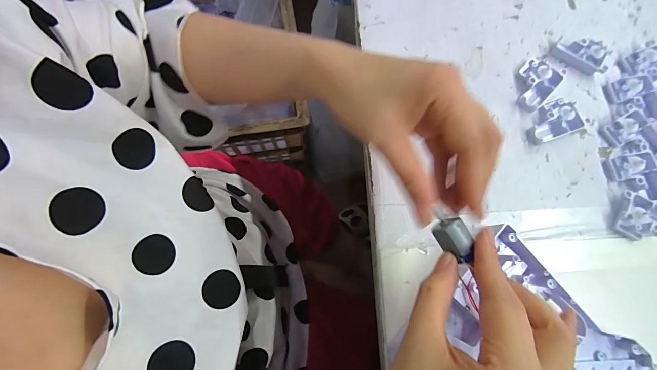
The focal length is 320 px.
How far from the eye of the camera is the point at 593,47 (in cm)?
31.4

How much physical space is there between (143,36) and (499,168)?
0.333 meters

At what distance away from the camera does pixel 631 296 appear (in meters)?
0.269

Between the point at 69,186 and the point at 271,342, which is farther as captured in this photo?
the point at 271,342

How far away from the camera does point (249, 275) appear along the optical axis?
34.6 cm

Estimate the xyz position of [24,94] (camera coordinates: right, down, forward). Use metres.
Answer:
(-0.169, -0.050, 0.179)

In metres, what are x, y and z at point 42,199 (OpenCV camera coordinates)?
(-0.168, 0.008, 0.190)

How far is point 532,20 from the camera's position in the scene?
33.1cm

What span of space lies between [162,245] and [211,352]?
3.59 inches

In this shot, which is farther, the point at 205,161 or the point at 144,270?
the point at 205,161

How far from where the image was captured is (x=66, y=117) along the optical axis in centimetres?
19.9

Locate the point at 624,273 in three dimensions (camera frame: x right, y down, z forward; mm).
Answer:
(250, 75, 273)

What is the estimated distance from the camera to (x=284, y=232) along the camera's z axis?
1.548ft

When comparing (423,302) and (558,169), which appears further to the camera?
(558,169)

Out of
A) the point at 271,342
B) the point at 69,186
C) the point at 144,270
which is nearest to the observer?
the point at 69,186

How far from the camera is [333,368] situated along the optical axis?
16.73 inches

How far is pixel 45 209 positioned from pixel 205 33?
6.93 inches

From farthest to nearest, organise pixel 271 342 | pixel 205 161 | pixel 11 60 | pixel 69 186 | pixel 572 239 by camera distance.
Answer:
pixel 205 161
pixel 271 342
pixel 572 239
pixel 69 186
pixel 11 60

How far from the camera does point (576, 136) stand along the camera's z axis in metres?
0.300

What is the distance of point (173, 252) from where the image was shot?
10.27 inches

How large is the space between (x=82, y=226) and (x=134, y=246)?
38 mm

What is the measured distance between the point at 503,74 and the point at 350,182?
71.3cm

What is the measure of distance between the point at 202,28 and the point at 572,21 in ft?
1.195
